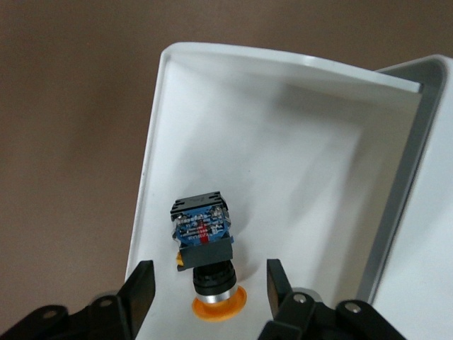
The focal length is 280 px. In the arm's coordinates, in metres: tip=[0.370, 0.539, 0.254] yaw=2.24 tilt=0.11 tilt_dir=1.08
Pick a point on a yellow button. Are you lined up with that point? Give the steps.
Yellow button: at (205, 251)
Going straight down, the gripper lands at: (210, 258)
Error right in the picture ≈ -0.003 m
Error up in the picture ≈ 0.005 m
Picture right, in the arm's axes = (cos(yaw), sin(yaw)) = (cos(2.24), sin(2.24)) = (-0.620, 0.784)
Picture up, in the arm's axes = (-sin(yaw), cos(yaw)) = (-0.784, -0.620)
Move = error right × picture right + error up × picture up = -0.003 × (-0.620, 0.784) + 0.005 × (-0.784, -0.620) = (-0.002, -0.005) m
New position = tip + move = (0.370, 0.539) + (-0.002, -0.005) = (0.368, 0.534) m
Length of the move = √((-0.002)² + (-0.005)²) = 0.005 m
Lined up (within 0.02 m)? 0.005 < 0.02, so yes
